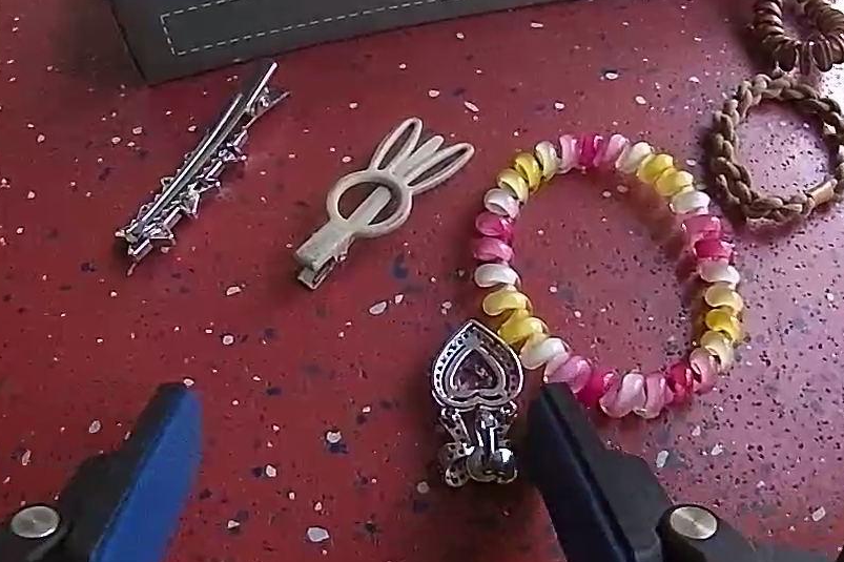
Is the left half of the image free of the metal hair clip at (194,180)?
no
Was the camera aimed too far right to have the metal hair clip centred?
yes
